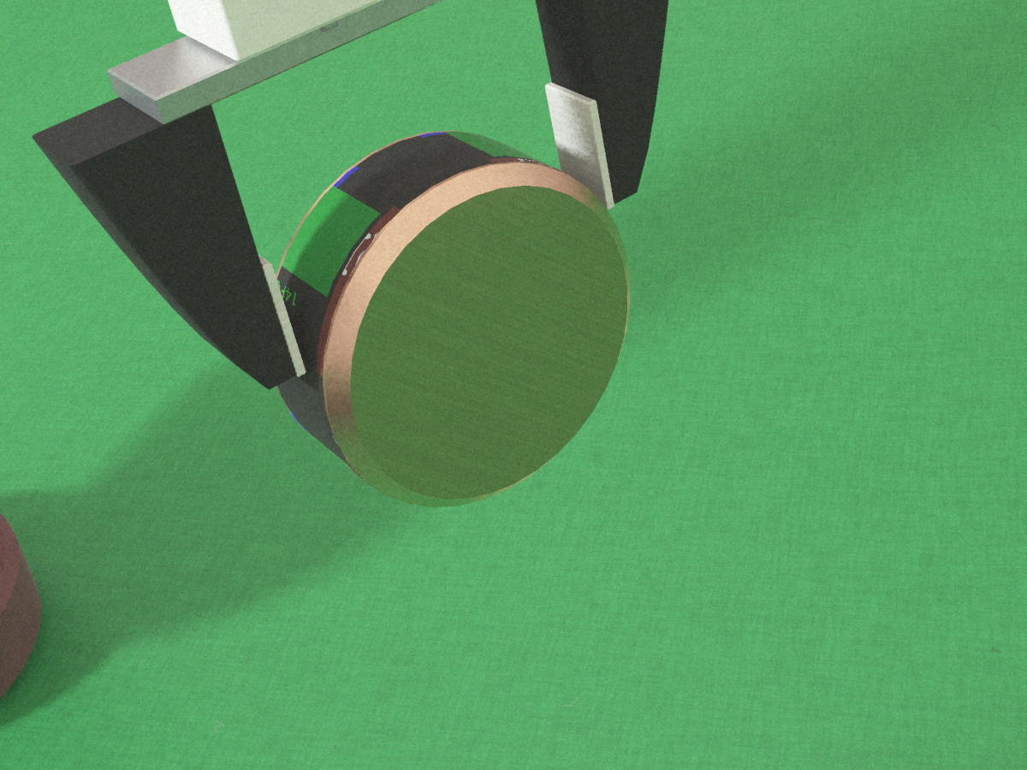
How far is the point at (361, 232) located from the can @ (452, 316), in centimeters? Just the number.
2.8
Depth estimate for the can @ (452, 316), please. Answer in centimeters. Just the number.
36.2
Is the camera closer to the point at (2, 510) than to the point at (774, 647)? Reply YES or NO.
NO
